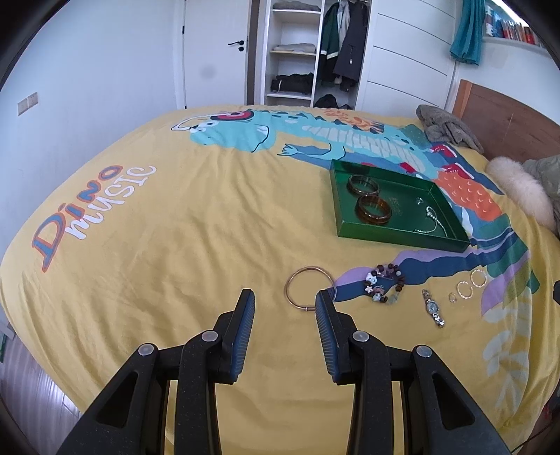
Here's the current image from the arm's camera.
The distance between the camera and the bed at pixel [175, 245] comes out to 30.8 centimetres.
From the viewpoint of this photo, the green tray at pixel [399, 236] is 33.4 centimetres away.
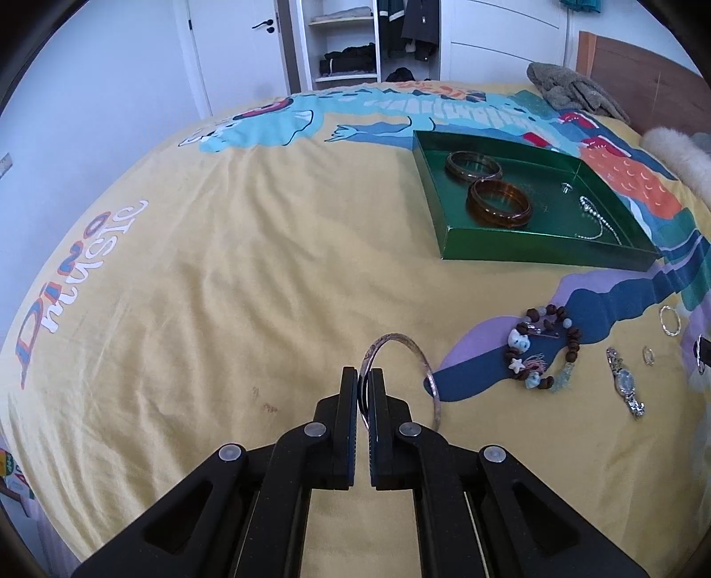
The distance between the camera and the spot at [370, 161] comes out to 32.5 centimetres.
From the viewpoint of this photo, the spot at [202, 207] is 30.0 centimetres away.
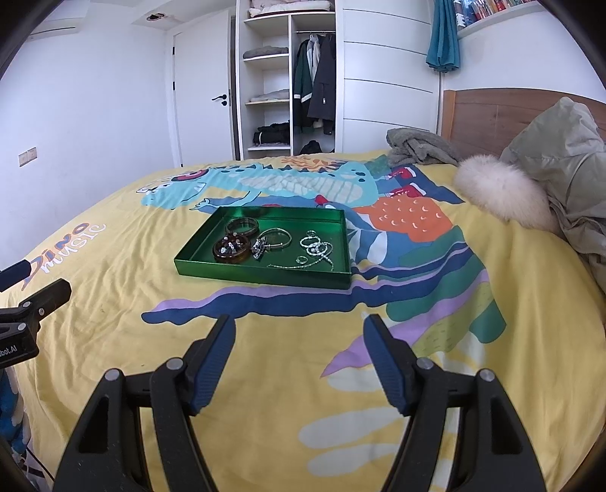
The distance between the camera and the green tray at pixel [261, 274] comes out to 35.5 centimetres.
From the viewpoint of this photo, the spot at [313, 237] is 46.7 centimetres away.
